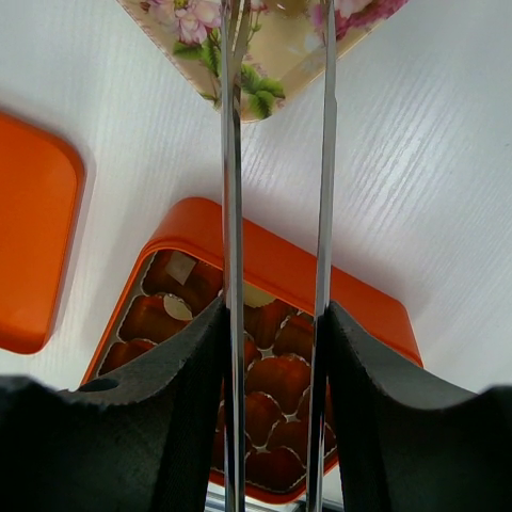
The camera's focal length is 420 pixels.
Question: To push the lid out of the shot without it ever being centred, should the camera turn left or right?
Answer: right

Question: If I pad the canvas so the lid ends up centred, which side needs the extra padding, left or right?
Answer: left

